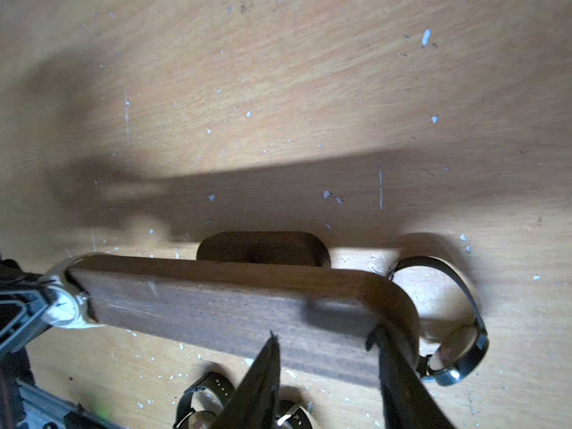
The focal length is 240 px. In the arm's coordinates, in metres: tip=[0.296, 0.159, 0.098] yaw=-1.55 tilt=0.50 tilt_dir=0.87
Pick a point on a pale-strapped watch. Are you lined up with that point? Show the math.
Pale-strapped watch: pixel (63, 308)
Where the gripper would land: (328, 341)
Offset right in the picture ≈ -0.201 m
Offset up in the picture ≈ -0.025 m (measured in the arm's xy plane; from this camera angle, the point appears above the landing spot)
Picture right, in the arm's axes = (cos(yaw), sin(yaw)) = (cos(-1.55), sin(-1.55)) = (0.021, -1.000)
Picture up, in the arm's axes = (-sin(yaw), cos(yaw)) = (1.000, 0.021)
Move = offset right × picture right + offset up × picture up = -0.201 × (0.021, -1.000) + (-0.025) × (1.000, 0.021) = (-0.029, 0.200) m
Target = tip + move = (0.296, 0.159) + (-0.029, 0.200) = (0.267, 0.359) m
Distance to move = √((-0.029)² + 0.200²) = 0.202 m
Lined up (within 0.02 m)? 0.202 ≥ 0.02, so no
